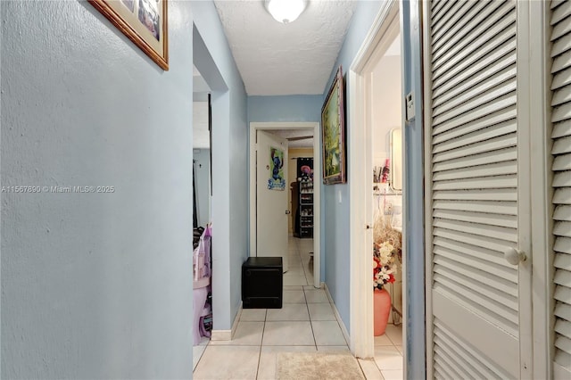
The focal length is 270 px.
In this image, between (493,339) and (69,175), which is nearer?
(69,175)

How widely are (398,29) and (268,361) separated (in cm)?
232

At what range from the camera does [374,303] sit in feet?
7.49

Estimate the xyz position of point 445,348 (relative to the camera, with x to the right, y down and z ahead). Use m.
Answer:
(0.51, 0.51, 0.87)

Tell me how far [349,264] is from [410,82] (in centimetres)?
144

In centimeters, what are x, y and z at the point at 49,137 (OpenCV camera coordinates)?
(-46, -10, 53)

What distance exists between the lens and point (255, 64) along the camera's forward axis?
269cm

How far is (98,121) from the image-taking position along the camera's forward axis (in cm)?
67

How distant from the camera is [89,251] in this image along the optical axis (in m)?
0.63

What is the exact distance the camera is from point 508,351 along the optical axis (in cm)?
64

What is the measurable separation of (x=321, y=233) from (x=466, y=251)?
2852 mm

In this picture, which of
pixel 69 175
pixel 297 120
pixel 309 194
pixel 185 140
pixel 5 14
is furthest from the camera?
pixel 309 194

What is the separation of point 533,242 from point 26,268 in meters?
0.99

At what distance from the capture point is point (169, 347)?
107 centimetres

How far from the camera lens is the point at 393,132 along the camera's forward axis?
101 inches

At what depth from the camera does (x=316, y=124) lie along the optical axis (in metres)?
3.54

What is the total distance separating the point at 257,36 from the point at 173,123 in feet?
4.86

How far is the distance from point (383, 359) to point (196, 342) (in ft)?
5.00

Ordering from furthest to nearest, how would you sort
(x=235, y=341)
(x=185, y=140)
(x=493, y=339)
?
(x=235, y=341) > (x=185, y=140) > (x=493, y=339)

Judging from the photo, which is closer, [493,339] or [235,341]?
[493,339]

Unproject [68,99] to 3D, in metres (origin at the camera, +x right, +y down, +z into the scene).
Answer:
(-0.46, -0.19, 0.57)

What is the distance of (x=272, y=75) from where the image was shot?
293 centimetres

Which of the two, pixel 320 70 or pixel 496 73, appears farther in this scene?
pixel 320 70
